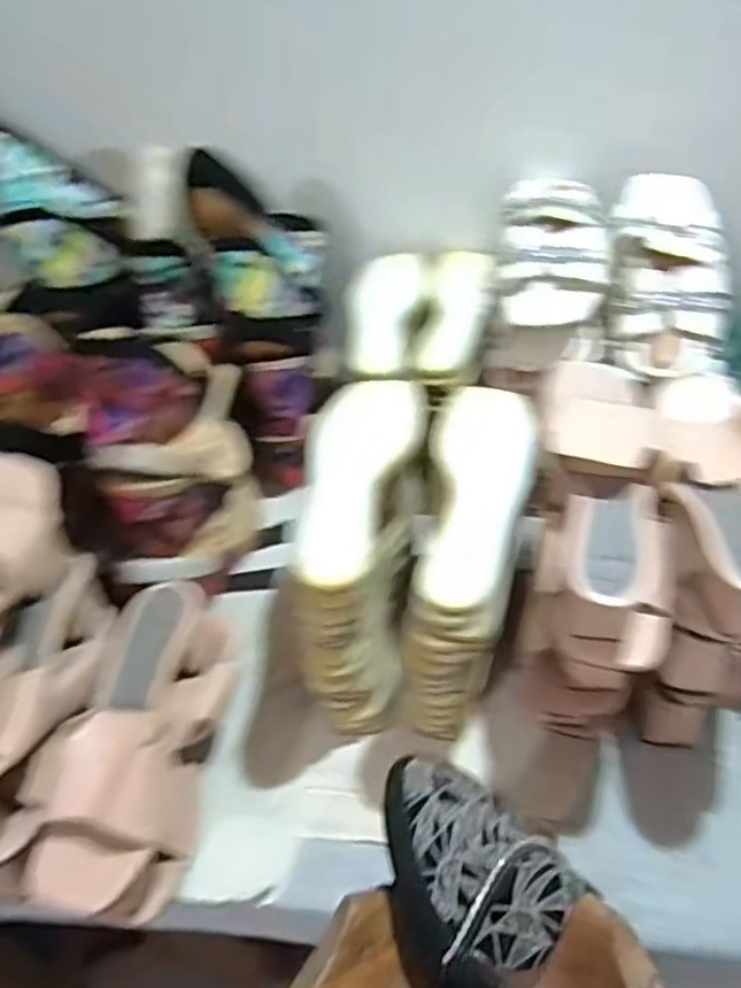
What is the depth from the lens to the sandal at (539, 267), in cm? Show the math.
Edge pixels: (558, 178), (539, 375)
Real size parallel to the image plane ~ 20.7 cm
Apparent size = sqrt((558 - 539)**2 + (375 - 178)**2) = 198 px
Focal length ~ 750 px
Depth = focal length * real size / apparent size = 750 * 20.7 / 198 = 78.4 cm
